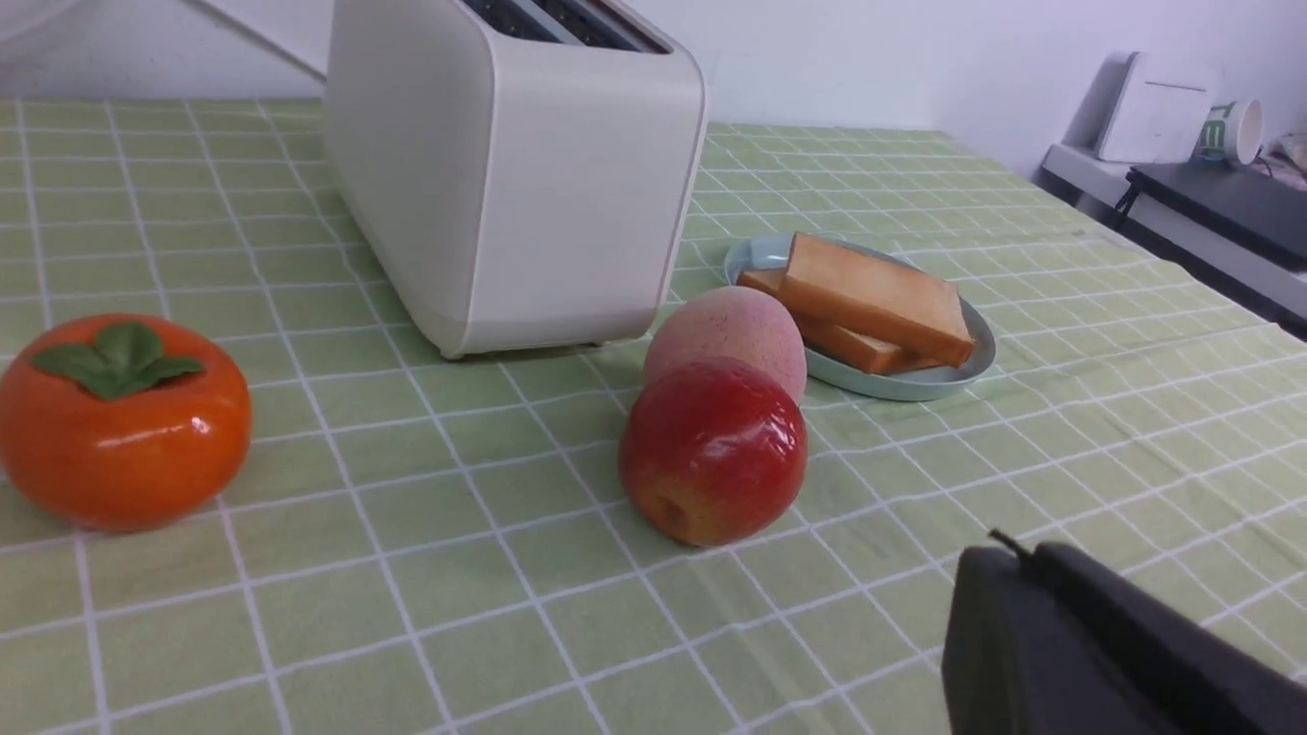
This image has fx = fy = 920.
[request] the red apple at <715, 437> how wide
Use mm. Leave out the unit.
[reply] 77
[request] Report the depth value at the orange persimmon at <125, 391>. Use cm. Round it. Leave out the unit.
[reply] 31
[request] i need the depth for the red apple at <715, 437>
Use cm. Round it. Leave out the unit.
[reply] 35
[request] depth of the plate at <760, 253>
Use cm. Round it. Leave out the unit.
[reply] 63
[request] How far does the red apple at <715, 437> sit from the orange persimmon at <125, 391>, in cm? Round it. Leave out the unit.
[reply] 20
